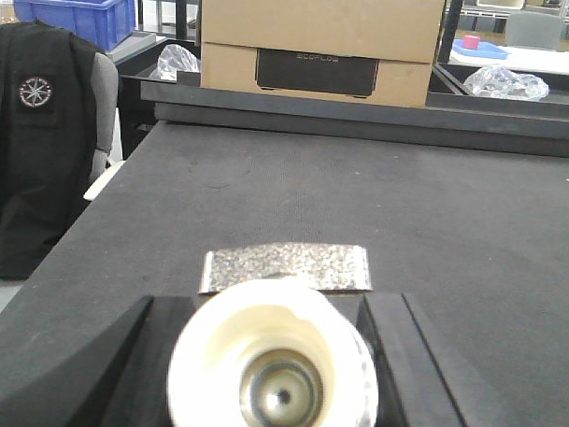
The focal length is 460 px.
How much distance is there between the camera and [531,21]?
8.902 ft

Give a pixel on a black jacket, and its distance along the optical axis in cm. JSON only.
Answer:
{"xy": [33, 129], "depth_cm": 97.3}

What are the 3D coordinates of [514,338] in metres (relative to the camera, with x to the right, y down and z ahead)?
(0.236, 0.128, 0.493)

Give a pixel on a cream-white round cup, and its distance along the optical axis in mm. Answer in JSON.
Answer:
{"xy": [273, 363], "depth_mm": 93}

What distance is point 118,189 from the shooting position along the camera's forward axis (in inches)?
27.18

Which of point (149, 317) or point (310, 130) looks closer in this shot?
point (149, 317)

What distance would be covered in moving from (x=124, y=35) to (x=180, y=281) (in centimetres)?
124.8

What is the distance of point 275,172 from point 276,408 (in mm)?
699

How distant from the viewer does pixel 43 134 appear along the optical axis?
0.98 meters

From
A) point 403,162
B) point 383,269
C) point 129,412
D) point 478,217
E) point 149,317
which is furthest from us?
point 403,162

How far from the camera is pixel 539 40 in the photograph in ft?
8.94

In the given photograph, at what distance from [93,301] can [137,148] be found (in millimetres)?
410

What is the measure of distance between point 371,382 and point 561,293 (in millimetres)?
572

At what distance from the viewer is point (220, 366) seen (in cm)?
8.7

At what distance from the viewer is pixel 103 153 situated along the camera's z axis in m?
1.10

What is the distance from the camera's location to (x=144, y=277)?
20.47 inches

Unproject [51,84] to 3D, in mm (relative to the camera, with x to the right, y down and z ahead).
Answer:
(-505, -280, 982)

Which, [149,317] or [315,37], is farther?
[315,37]

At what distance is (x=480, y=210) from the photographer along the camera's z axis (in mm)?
730
